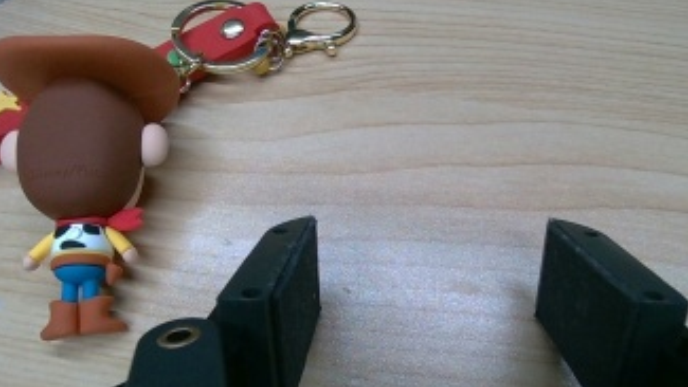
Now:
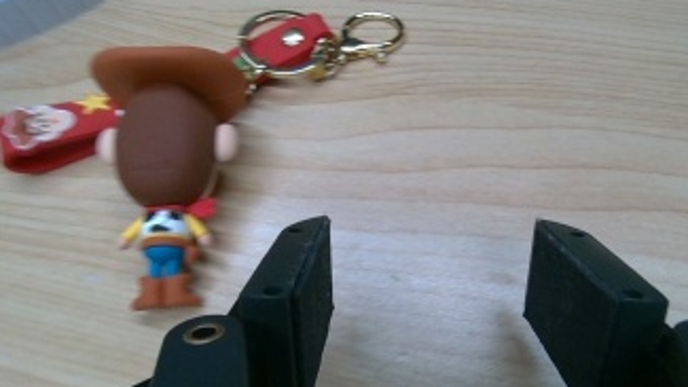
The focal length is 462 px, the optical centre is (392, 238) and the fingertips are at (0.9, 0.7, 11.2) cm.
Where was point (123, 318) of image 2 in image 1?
[33, 349]
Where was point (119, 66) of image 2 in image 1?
[19, 57]
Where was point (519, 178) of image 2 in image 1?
[481, 177]
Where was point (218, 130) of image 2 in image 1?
[145, 130]
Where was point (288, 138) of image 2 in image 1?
[229, 139]
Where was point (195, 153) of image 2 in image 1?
[117, 157]
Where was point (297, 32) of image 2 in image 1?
[237, 23]
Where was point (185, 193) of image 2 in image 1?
[104, 203]
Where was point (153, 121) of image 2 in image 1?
[64, 121]
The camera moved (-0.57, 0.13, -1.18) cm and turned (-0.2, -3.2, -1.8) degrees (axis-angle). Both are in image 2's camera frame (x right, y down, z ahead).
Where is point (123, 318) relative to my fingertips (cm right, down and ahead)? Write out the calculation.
Match in image 1: (33, 349)
Lens distortion: small
Without the rotation = (33, 349) rotated by (0.2, 3.2, 1.8) degrees = (70, 332)
Shift in x = 70 - 123 = -53 px
Pixels from centre = 70 - 392 = -322 px
Depth = (focal length × move right - pixels from centre × move ahead) / shift = (462 × (-0.57) - (-322) × (-1.18)) / (-53) = (-263.34 - 379.96) / (-53) = -643.3 / (-53) = 12.1 cm
Right of the camera = (x - centre x) × depth / focal length = (123 - 392) × 12.1 / 462 = -7.0 cm
Down from the camera = (y - centre y) × depth / focal length = (318 - 238) × 12.1 / 462 = 2.1 cm
From the fingertips = (right, down, depth) - fingertips = (-7.0, 2.1, 12.1) - (0.9, 0.7, 11.2) = (-7.9, 1.4, 0.9) cm
Would the fingertips close on that exact spot? no
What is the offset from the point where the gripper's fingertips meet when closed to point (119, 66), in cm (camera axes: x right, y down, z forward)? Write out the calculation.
Match in image 1: (19, 57)
Lens distortion: small
Without the rotation = (19, 57) rotated by (0.2, 3.2, 1.8) degrees = (65, 52)
Shift in x = 65 - 119 = -54 px
Pixels from centre = 65 - 392 = -327 px
Depth = (focal length × move right - pixels from centre × move ahead) / shift = (462 × (-0.57) - (-327) × (-1.18)) / (-54) = (-263.34 - 385.86) / (-54) = -649.2 / (-54) = 12.0 cm
Right of the camera = (x - centre x) × depth / focal length = (119 - 392) × 12.0 / 462 = -7.1 cm
Down from the camera = (y - centre y) × depth / focal length = (66 - 238) × 12.0 / 462 = -4.5 cm
From the fingertips = (right, down, depth) - fingertips = (-7.1, -4.5, 12.0) - (0.9, 0.7, 11.2) = (-8.0, -5.2, 0.8) cm
Would the fingertips close on that exact spot? no
